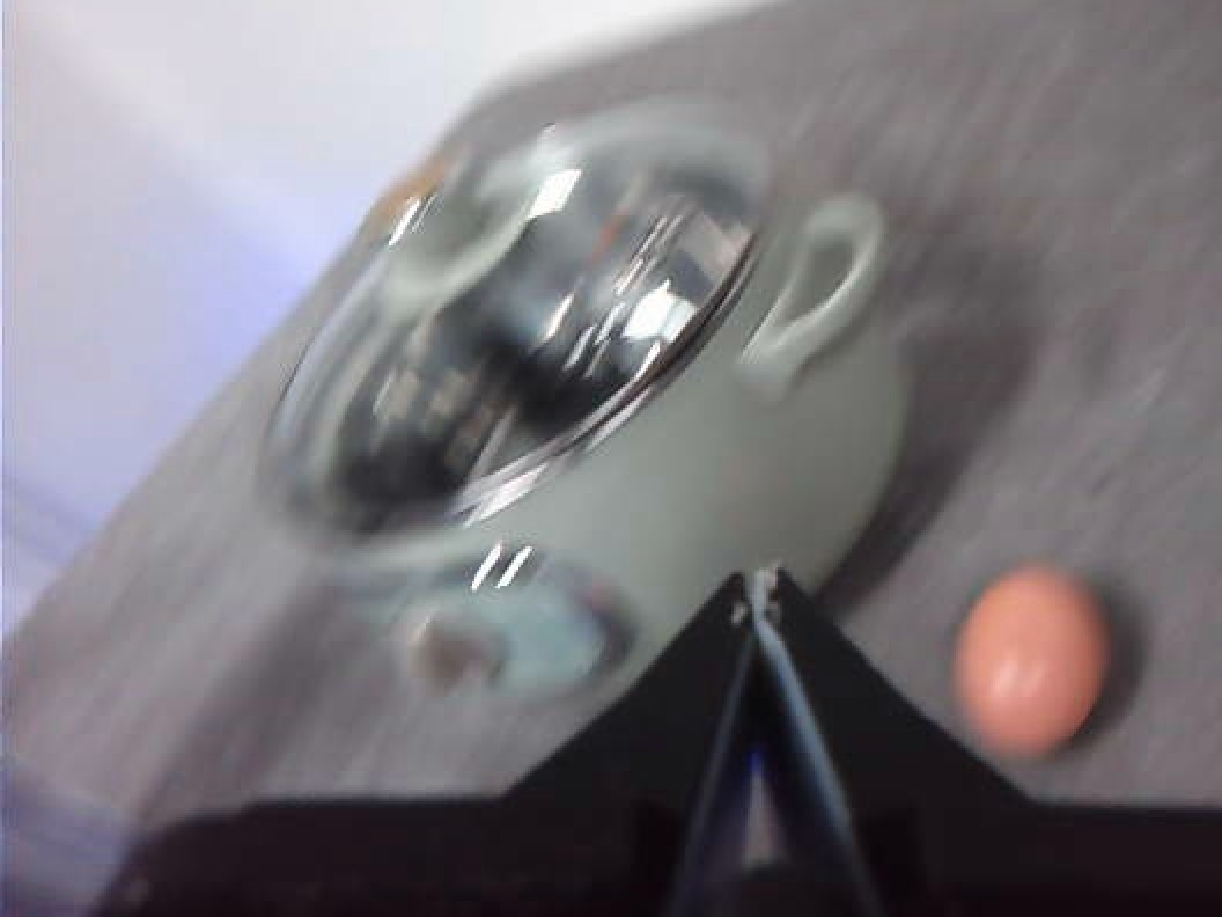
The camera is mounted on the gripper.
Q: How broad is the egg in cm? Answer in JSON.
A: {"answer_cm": 4.8}
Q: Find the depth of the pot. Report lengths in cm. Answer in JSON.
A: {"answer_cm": 33.6}
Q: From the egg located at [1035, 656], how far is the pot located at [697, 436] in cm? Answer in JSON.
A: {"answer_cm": 12.4}
